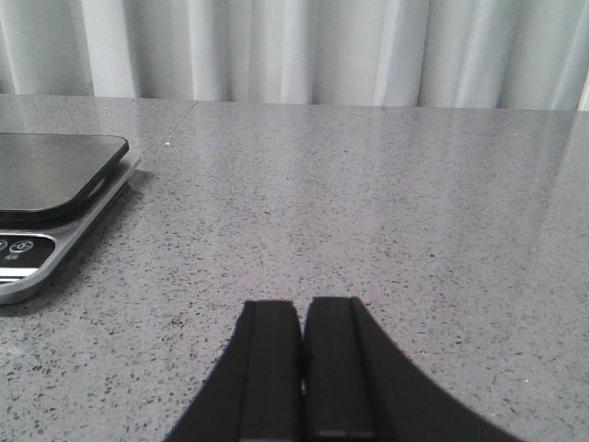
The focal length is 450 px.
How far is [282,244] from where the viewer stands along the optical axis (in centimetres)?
31.6

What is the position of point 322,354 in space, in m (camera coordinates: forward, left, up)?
(0.088, -0.006, -0.028)

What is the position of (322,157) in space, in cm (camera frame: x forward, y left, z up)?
(47.4, -3.2, 5.5)

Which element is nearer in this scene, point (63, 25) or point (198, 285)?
point (198, 285)

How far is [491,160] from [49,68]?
2.079 ft

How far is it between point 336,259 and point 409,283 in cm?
5.0

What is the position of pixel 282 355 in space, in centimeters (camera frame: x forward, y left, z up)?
(8.6, 0.2, -2.7)

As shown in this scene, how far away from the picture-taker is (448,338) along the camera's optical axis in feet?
0.779

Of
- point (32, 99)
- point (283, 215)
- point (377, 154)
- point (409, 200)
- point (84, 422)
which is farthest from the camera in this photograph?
point (32, 99)

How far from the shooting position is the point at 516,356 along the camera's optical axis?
22.7 cm

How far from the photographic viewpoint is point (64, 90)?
0.711 metres

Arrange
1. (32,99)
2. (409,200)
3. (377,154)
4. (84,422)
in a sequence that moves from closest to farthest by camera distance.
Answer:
(84,422), (409,200), (377,154), (32,99)

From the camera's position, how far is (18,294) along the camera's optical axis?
0.787 ft

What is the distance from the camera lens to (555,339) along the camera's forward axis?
23.9 centimetres

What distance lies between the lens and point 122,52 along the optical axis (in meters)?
0.657

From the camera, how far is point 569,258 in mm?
311

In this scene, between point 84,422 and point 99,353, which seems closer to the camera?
point 84,422

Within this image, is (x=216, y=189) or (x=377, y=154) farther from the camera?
(x=377, y=154)

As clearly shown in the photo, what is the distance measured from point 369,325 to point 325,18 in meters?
0.639

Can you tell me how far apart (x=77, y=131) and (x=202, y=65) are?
0.217m

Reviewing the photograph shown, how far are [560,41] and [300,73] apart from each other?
38.0cm

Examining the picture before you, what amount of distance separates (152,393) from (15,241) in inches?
5.39

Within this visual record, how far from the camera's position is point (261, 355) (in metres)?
0.086
